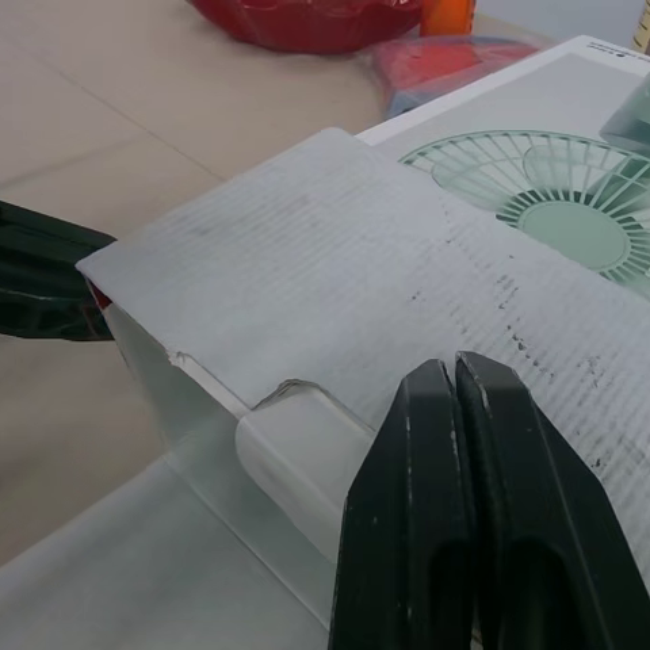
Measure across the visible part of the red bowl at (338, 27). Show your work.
True span ~ 15.6 cm
Opposite edges: (221, 27), (412, 27)
Apparent span = 412 - 221 = 191 px
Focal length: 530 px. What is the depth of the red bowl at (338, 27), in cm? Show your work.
Depth = focal length * true span / apparent span = 530 * 15.6 / 191 = 43.3 cm
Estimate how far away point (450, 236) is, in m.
0.14
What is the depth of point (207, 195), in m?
0.14
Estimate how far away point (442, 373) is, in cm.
9.6
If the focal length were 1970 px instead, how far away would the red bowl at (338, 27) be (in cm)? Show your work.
Depth = focal length * true span / apparent span = 1970 * 15.6 / 191 = 160.9 cm
